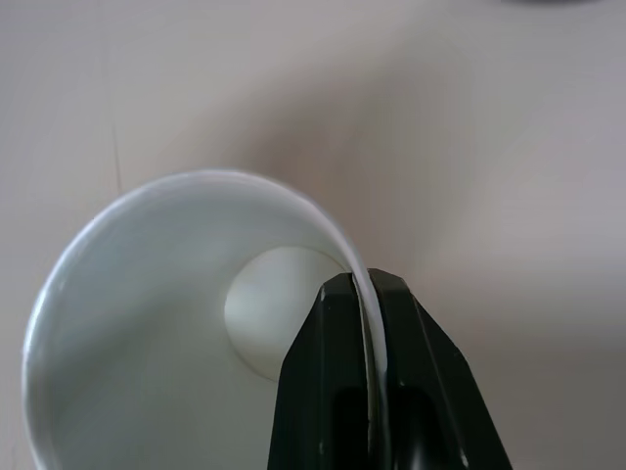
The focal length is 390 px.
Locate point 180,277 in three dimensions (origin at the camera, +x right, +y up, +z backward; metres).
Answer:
(-0.039, -0.012, -0.111)

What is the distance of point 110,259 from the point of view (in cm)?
8.7

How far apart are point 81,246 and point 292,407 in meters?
0.056

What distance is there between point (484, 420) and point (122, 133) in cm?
23.8

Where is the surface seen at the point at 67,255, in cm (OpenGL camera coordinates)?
(-5.2, -0.4, -8.0)

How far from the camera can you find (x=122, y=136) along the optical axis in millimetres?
228

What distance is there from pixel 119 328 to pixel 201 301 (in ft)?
0.114

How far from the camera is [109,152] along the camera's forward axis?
0.234m

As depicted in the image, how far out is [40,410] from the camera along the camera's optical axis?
0.255 feet

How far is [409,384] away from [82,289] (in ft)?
0.235

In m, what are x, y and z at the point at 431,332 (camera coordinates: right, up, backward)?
(0.021, -0.017, -0.068)

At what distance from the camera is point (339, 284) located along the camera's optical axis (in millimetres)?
79

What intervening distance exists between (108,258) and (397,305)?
6.4cm

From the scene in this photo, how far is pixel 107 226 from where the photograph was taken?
0.081 meters

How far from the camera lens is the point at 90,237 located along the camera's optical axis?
3.19 inches

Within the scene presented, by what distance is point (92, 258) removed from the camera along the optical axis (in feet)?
0.275

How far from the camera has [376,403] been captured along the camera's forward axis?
0.213 feet
